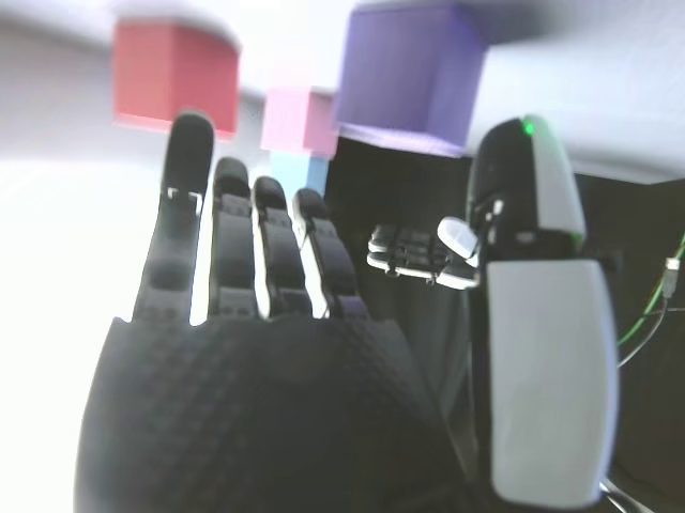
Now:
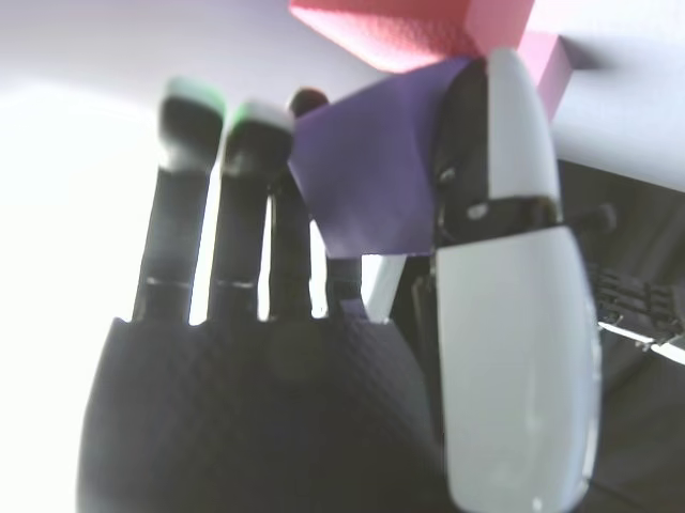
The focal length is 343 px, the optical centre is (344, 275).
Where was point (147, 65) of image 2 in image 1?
[73, 135]
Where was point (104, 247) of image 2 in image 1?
[63, 257]
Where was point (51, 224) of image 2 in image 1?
[25, 245]
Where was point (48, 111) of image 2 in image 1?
[15, 173]
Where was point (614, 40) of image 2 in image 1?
[326, 89]
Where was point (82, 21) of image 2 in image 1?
[29, 117]
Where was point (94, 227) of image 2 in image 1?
[54, 243]
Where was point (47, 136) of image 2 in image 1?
[16, 188]
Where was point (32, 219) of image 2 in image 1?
[12, 242]
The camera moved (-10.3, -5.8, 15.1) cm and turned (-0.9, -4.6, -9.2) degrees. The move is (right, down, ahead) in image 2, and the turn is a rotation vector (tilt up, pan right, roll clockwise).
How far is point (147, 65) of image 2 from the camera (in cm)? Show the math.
Match in image 1: (73, 135)
Lens distortion: too large to triangulate
Depth by eye: about 23.4 cm
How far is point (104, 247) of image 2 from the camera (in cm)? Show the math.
Match in image 1: (63, 257)
Lens distortion: too large to triangulate
Depth by eye: about 27.4 cm
